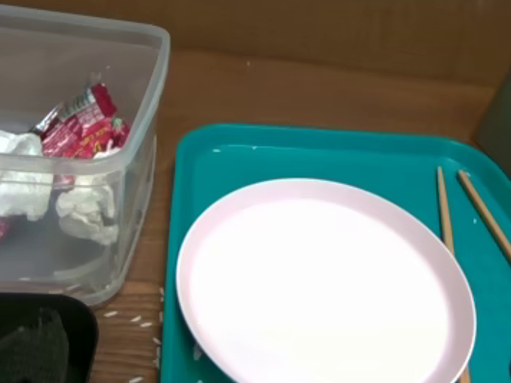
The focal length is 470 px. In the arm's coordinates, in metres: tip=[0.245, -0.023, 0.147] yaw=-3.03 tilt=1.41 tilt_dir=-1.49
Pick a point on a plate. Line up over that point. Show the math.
Plate: at (326, 303)
Where the gripper would land: below the picture
Gap right in the picture ≈ 0.051 m
Gap up in the picture ≈ 0.135 m
Picture right, in the arm's axes = (cos(yaw), sin(yaw)) = (cos(-3.03), sin(-3.03)) = (-0.994, -0.111)
Picture up, in the arm's axes = (-sin(yaw), cos(yaw)) = (0.111, -0.994)
Move = gap right × picture right + gap up × picture up = 0.051 × (-0.994, -0.111) + 0.135 × (0.111, -0.994) = (-0.036, -0.140) m
New position = tip + move = (0.245, -0.023) + (-0.036, -0.140) = (0.209, -0.163) m
Length of the move = √((-0.036)² + (-0.140)²) = 0.145 m
Lined up before moving (within 0.02 m)? 0.145 ≥ 0.02, so no
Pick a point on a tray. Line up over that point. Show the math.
Tray: at (234, 155)
Where the gripper would land: below the picture
Gap right in the picture ≈ -0.023 m
Gap up in the picture ≈ 0.288 m
Picture right, in the arm's axes = (cos(yaw), sin(yaw)) = (cos(-3.03), sin(-3.03)) = (-0.994, -0.111)
Picture up, in the arm's axes = (-sin(yaw), cos(yaw)) = (0.111, -0.994)
Move = gap right × picture right + gap up × picture up = -0.023 × (-0.994, -0.111) + 0.288 × (0.111, -0.994) = (0.055, -0.284) m
New position = tip + move = (0.245, -0.023) + (0.055, -0.284) = (0.300, -0.307) m
Length of the move = √(0.055² + (-0.284)²) = 0.289 m
Lined up before moving (within 0.02 m)? 0.289 ≥ 0.02, so no
